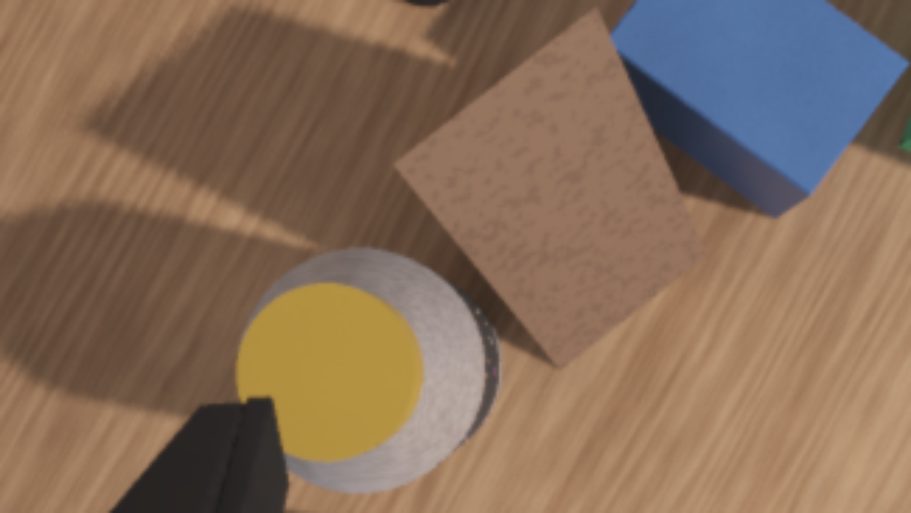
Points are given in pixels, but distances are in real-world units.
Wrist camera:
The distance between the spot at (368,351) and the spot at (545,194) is 7.0 cm.
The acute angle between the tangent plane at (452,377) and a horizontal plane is 63 degrees.
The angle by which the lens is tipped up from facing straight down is 7 degrees.
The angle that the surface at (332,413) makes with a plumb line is 90 degrees.
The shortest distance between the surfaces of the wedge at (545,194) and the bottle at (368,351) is 0.6 cm.
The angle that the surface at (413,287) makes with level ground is 63 degrees.
